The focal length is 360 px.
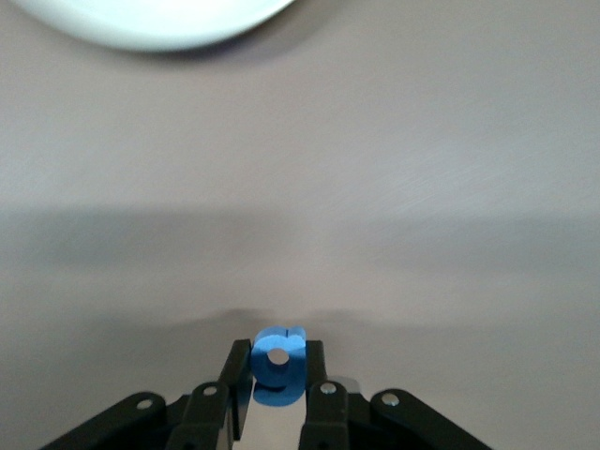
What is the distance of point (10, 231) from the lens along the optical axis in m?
0.192

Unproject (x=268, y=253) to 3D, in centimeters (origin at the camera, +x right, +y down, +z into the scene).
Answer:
(-1.8, 1.5, 19.9)

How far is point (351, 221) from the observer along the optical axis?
0.199 metres

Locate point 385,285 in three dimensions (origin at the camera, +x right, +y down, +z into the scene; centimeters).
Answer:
(4.7, 3.3, 20.2)

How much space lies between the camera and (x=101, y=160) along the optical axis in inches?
7.57

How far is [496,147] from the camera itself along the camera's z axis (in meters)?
0.201

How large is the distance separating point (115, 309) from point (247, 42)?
16.1cm

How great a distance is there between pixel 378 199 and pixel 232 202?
0.080 metres

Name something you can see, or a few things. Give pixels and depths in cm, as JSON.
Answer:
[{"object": "small blue lower-case letter", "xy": [277, 373], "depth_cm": 14.8}]

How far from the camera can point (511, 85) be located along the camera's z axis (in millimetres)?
200

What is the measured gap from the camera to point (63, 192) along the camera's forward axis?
7.57 inches

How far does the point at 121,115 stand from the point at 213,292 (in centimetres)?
10.6

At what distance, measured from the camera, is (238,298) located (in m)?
0.199

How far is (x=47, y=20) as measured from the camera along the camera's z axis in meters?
0.171

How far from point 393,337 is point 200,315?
0.355ft
